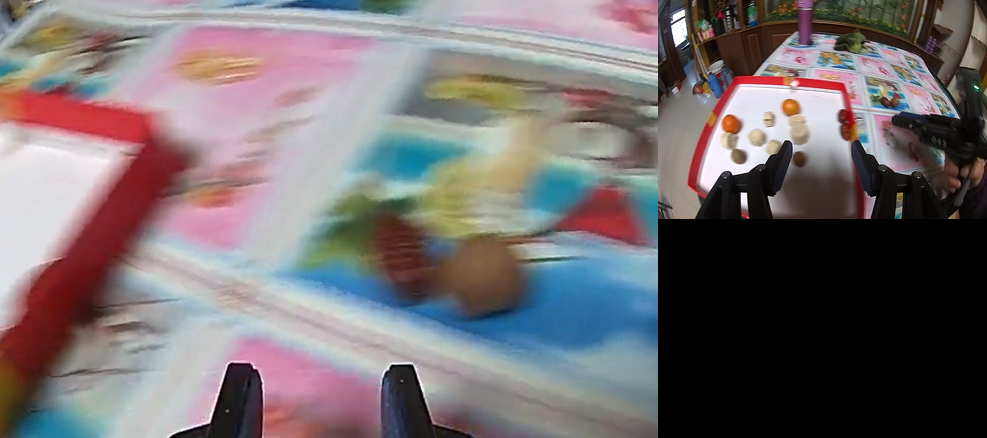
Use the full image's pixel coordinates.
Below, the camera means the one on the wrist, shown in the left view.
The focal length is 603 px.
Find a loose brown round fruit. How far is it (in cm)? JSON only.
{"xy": [483, 279], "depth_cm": 15.3}
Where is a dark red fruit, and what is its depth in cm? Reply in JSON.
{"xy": [397, 252], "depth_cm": 17.2}
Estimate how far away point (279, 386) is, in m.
0.166
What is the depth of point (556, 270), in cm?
16.7
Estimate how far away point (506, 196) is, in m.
0.189
